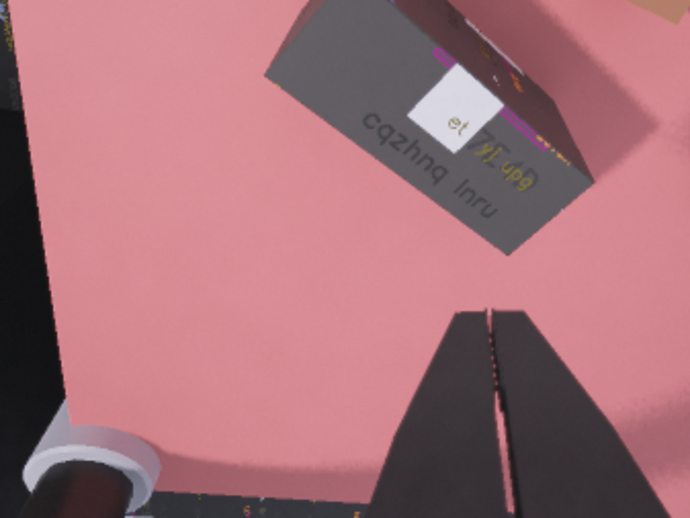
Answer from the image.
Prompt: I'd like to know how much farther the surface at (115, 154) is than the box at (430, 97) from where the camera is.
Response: 137mm.

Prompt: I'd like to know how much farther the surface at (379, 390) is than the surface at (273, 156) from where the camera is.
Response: 117mm.

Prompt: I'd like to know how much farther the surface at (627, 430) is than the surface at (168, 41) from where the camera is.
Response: 166mm.

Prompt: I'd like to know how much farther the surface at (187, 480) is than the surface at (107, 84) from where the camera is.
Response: 215mm.

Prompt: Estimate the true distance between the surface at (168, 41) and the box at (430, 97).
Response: 159mm.

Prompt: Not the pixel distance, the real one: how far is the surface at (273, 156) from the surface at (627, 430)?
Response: 364mm.

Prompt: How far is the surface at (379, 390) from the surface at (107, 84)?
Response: 276mm.

